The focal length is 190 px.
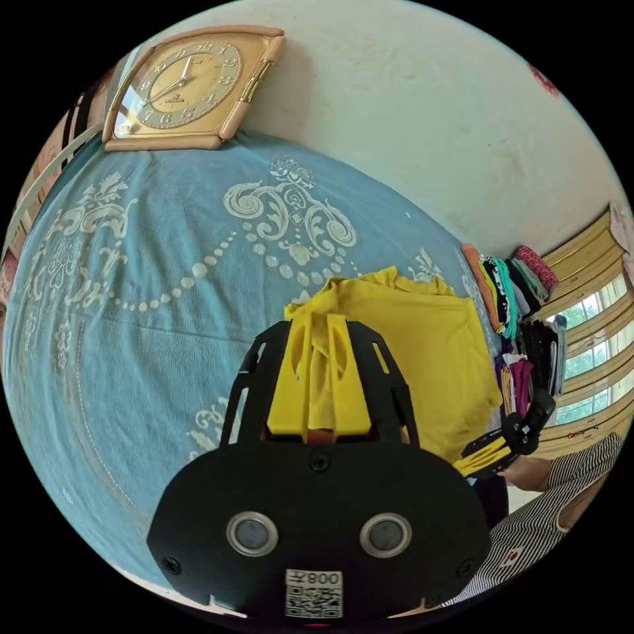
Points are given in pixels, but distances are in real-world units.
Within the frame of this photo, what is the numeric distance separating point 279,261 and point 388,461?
0.253 m

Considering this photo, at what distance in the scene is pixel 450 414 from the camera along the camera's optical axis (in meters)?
0.308

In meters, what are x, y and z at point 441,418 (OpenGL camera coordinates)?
(0.240, -0.189, -0.290)

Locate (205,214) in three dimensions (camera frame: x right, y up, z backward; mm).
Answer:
(-168, 158, -217)

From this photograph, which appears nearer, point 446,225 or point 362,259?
point 362,259

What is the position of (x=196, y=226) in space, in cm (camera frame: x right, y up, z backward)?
(-17.2, 13.4, -20.6)

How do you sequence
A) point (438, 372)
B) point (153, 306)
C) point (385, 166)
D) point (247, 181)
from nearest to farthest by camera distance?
point (153, 306)
point (247, 181)
point (438, 372)
point (385, 166)

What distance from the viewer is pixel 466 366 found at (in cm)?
39.1

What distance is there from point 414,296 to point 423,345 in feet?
0.333

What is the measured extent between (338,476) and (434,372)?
356mm

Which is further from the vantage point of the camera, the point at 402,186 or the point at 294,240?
the point at 402,186

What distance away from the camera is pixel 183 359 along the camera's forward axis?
16.1cm

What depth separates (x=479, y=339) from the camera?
1.561 ft

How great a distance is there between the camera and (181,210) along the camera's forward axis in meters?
0.200

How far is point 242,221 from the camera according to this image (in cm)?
24.2

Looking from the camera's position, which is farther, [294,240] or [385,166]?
[385,166]

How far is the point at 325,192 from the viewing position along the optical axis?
35.5 cm

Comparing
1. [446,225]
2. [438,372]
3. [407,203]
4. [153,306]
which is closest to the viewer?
[153,306]

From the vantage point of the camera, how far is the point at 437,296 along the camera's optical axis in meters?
0.393

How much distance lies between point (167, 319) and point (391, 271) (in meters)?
0.355

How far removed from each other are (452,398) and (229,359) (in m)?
0.435

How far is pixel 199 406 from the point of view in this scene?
0.153m

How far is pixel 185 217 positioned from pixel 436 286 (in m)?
0.551
